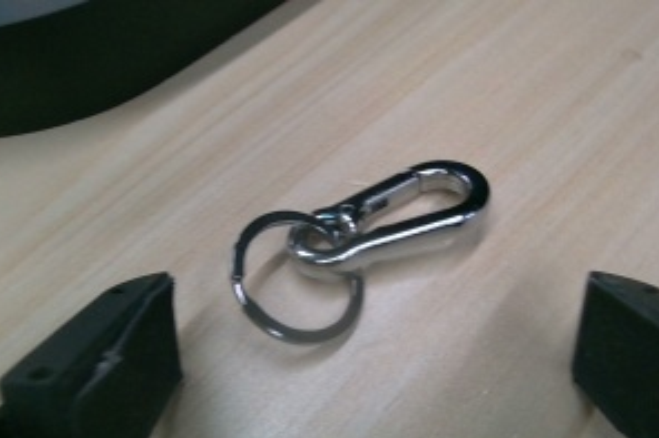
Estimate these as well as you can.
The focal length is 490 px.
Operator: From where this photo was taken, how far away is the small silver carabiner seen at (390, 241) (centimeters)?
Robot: About 11cm
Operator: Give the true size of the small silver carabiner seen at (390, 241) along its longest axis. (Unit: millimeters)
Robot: About 50mm
